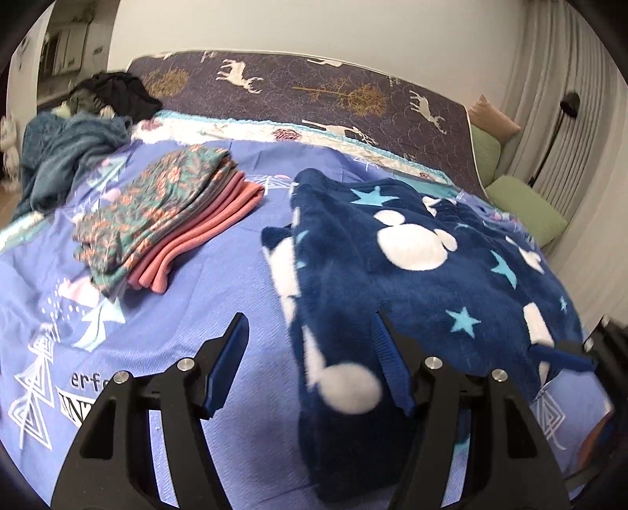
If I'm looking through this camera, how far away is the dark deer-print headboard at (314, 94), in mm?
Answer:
926 millimeters
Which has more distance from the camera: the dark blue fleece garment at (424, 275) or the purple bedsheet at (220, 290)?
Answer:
The purple bedsheet
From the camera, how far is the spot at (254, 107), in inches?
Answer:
34.4 inches
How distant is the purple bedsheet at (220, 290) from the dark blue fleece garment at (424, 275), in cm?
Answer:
16.6 centimeters
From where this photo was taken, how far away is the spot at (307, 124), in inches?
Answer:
32.5 inches
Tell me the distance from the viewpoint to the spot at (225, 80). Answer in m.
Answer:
0.848 meters
